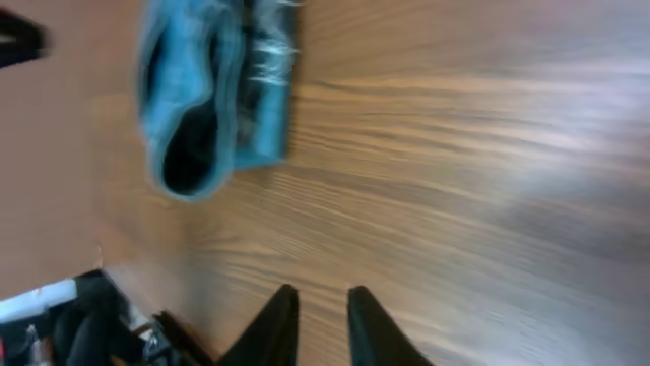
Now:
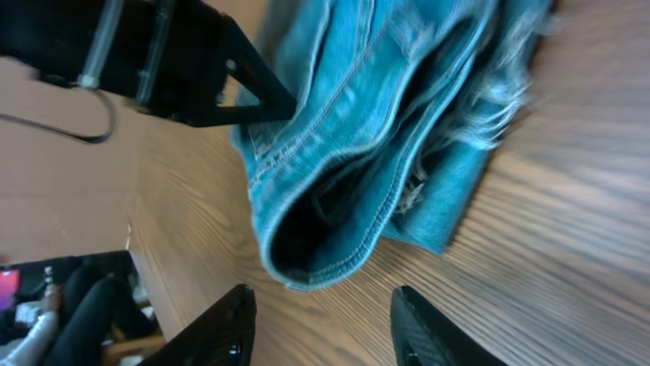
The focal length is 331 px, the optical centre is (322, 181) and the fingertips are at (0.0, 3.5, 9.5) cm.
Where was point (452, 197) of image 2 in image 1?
[272, 120]
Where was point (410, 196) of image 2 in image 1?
[252, 127]
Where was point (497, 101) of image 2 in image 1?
[277, 52]
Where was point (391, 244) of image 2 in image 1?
[259, 169]
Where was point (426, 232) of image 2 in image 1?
[268, 148]
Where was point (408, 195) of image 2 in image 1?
[250, 126]
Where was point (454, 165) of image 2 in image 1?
[266, 99]
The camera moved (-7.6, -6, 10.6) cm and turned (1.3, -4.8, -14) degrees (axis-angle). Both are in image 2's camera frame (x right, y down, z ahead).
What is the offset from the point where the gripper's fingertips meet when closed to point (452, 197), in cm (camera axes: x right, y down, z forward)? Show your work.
In image 1: (272, 120)
Lens distortion: small
Without the rotation = (272, 120) rotated by (-1.3, 4.8, 14) degrees = (315, 121)
Parallax in x = 315 - 452 = -137 px
Pixels from centre = 315 - 322 = -7 px
Depth = (focal length * move right - pixels from centre * move ahead) / parallax = (331 * (-7.6) - (-7) * 10.6) / (-137) = (-2515.6 - (-74.2)) / (-137) = -2441.4 / (-137) = 17.8 cm
Right of the camera = (x - centre x) * depth / focal length = (452 - 322) * 17.8 / 331 = 7.0 cm
Down from the camera = (y - centre y) * depth / focal length = (197 - 181) * 17.8 / 331 = 0.9 cm
From the fingertips = (right, down, depth) - fingertips = (7.0, 0.9, 17.8) - (0.0, 3.5, 9.5) = (7.0, -2.6, 8.3) cm
Between the fingers? no
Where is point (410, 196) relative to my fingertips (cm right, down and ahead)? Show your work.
In image 1: (252, 127)
Lens distortion: small
Without the rotation = (252, 127) rotated by (-1.3, 4.8, 14) degrees = (294, 124)
Parallax in x = 294 - 410 = -116 px
Pixels from centre = 294 - 322 = -28 px
Depth = (focal length * move right - pixels from centre * move ahead) / parallax = (331 * (-7.6) - (-28) * 10.6) / (-116) = (-2515.6 - (-296.8)) / (-116) = -2218.8 / (-116) = 19.1 cm
Right of the camera = (x - centre x) * depth / focal length = (410 - 322) * 19.1 / 331 = 5.1 cm
Down from the camera = (y - centre y) * depth / focal length = (196 - 181) * 19.1 / 331 = 0.9 cm
From the fingertips = (right, down, depth) - fingertips = (5.1, 0.9, 19.1) - (0.0, 3.5, 9.5) = (5.1, -2.6, 9.6) cm
Between the fingers? no
